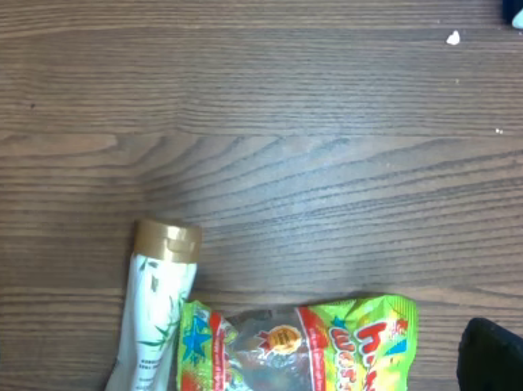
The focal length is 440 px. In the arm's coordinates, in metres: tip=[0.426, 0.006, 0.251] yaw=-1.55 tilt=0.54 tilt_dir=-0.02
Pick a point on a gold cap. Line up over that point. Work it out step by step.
Gold cap: pixel (168, 240)
Going straight down, the gripper lands at: (214, 255)
Error right in the picture ~ -0.032 m
Error up in the picture ~ 0.014 m
Picture right, in the arm's axes = (cos(yaw), sin(yaw)) = (cos(-1.55), sin(-1.55)) = (0.021, -1.000)
Picture up, in the arm's axes = (-sin(yaw), cos(yaw)) = (1.000, 0.021)
Move = error right * picture right + error up * picture up = -0.032 * (0.021, -1.000) + 0.014 * (1.000, 0.021) = (0.013, 0.032) m
Target = tip + move = (0.426, 0.006) + (0.013, 0.032) = (0.439, 0.038) m
Length of the move = sqrt(0.013**2 + 0.032**2) = 0.035 m
Lined up to begin with (within 0.02 m)? 0.035 >= 0.02, so no
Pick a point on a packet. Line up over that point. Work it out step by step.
Packet: pixel (294, 367)
Going straight down, the gripper lands at: (214, 255)
Error right in the picture ~ 0.056 m
Error up in the picture ~ -0.074 m
Picture right, in the arm's axes = (cos(yaw), sin(yaw)) = (cos(-1.55), sin(-1.55)) = (0.021, -1.000)
Picture up, in the arm's axes = (-sin(yaw), cos(yaw)) = (1.000, 0.021)
Move = error right * picture right + error up * picture up = 0.056 * (0.021, -1.000) + (-0.074) * (1.000, 0.021) = (-0.073, -0.058) m
Target = tip + move = (0.426, 0.006) + (-0.073, -0.058) = (0.353, -0.052) m
Length of the move = sqrt((-0.073)**2 + (-0.058)**2) = 0.093 m
Lined up to begin with (within 0.02 m)? 0.093 >= 0.02, so no
